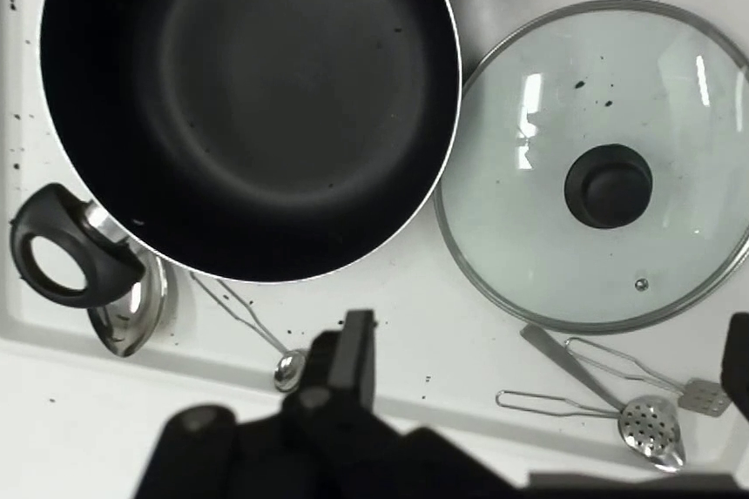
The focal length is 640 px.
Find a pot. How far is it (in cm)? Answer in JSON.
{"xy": [249, 67], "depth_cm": 47.5}
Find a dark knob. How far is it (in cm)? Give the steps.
Pixel: (610, 183)
Edge pixels: (564, 186), (651, 186)
Size in pixels = 651 - 564 = 87 px
Actual size ≈ 5.9 cm
Depth = focal length × actual size / size in pixels = 640 × 5.9 / 87 = 43.4 cm
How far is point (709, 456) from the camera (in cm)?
55.8
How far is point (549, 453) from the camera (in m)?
0.566
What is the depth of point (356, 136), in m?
0.486
